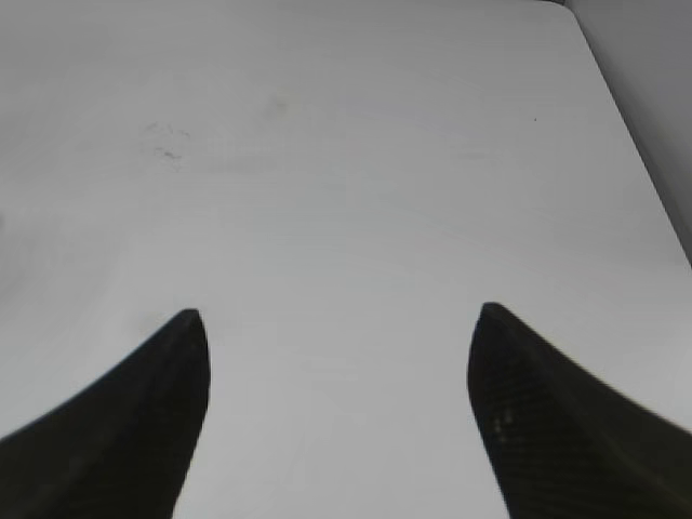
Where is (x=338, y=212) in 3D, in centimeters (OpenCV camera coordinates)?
(-0.7, -2.1, 40.9)

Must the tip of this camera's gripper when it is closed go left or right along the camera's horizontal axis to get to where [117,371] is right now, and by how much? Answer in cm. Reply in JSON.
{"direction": "left", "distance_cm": 3.8}

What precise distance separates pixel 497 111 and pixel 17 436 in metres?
0.476

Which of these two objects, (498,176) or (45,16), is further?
(45,16)

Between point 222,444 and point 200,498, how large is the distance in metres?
0.029

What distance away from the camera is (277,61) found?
51.7cm

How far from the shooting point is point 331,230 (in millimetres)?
398

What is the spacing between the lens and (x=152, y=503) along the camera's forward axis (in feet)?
0.288

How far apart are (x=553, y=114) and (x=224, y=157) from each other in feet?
0.979

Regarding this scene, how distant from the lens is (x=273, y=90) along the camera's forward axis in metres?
0.491

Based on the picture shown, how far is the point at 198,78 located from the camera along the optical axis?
49.5cm

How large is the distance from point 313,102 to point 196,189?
140 mm

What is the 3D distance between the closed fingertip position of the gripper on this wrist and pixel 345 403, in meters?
0.214

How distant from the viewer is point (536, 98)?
50.1 centimetres

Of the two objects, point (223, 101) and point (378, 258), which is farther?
point (223, 101)

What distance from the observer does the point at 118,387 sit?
8.5 centimetres

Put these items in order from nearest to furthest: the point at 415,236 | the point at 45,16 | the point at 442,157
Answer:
the point at 415,236 < the point at 442,157 < the point at 45,16

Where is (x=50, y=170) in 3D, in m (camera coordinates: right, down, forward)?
(-0.233, -0.054, 0.419)

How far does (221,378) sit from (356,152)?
0.712ft

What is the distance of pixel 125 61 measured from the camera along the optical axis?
0.504 meters

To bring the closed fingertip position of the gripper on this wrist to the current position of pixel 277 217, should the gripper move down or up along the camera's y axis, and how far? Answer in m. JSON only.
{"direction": "up", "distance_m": 0.042}

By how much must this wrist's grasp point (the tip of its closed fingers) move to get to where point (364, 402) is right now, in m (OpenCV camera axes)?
(0.011, 0.073, 0.201)

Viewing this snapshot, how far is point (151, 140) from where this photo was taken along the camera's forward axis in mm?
444

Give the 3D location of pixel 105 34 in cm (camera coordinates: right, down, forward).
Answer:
(-24.0, -20.3, 52.8)

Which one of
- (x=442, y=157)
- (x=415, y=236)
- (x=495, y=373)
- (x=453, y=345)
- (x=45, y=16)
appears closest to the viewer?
(x=495, y=373)

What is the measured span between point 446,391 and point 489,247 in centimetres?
12.0

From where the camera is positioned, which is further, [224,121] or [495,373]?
[224,121]
